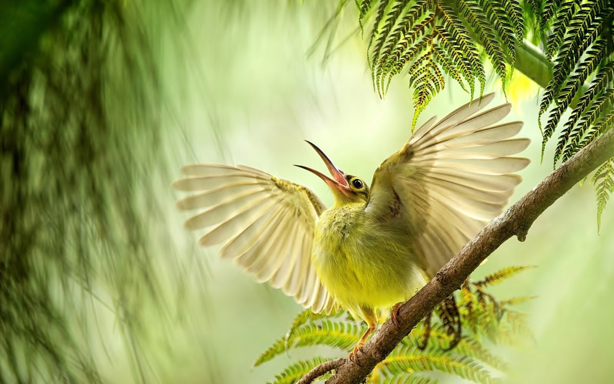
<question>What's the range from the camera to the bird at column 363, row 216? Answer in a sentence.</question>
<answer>It's about 32.2 centimetres away.</answer>
